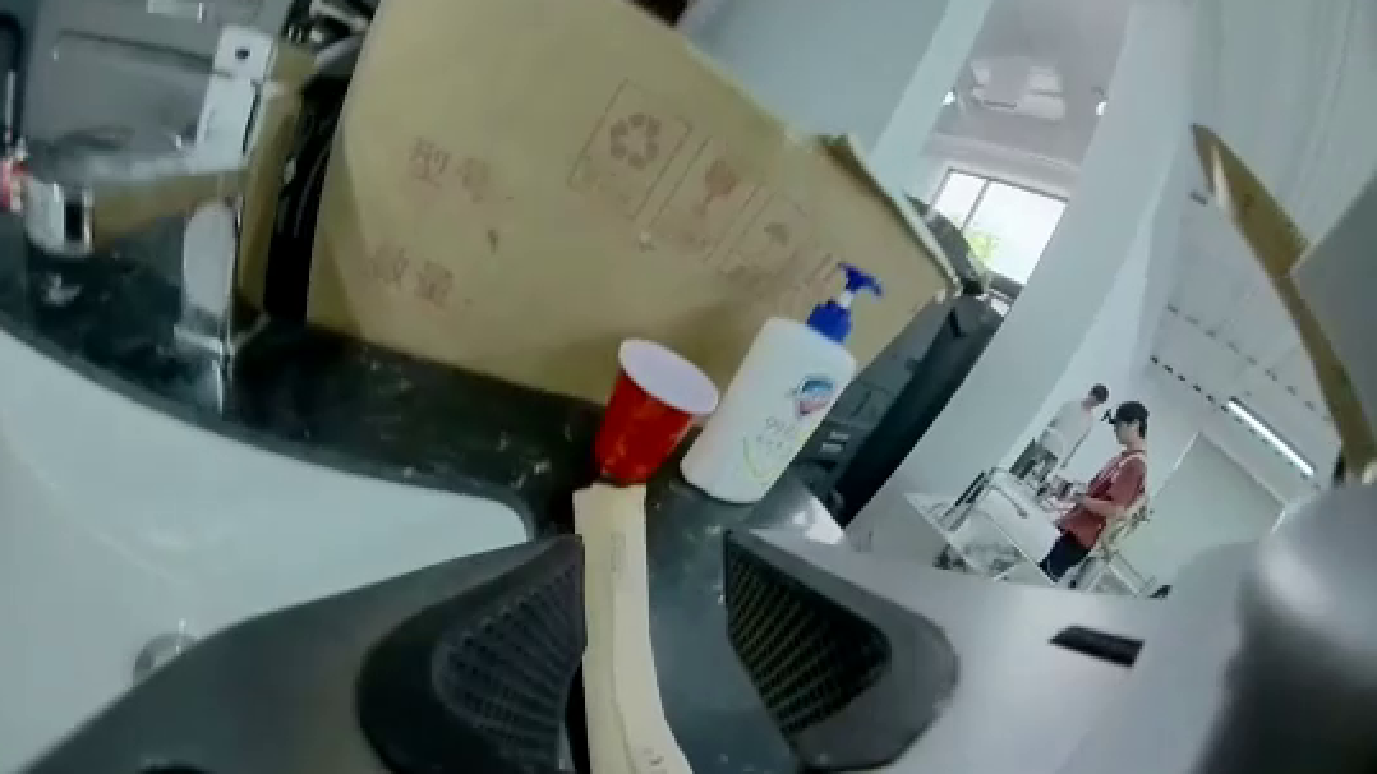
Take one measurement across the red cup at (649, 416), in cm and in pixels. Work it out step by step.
Physical span ≈ 5.5 cm
Edge pixels: (607, 406), (689, 427)
Apparent span = √((689 - 607)² + (427 - 406)²) = 85 px
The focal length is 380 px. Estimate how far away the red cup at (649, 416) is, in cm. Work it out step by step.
Depth = focal length × physical span / apparent span = 380 × 5.5 / 85 = 24.6 cm
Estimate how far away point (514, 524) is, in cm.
20.0
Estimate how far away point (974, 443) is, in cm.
93.6
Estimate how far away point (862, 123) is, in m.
0.549
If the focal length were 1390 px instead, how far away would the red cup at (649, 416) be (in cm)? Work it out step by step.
Depth = focal length × physical span / apparent span = 1390 × 5.5 / 85 = 89.9 cm
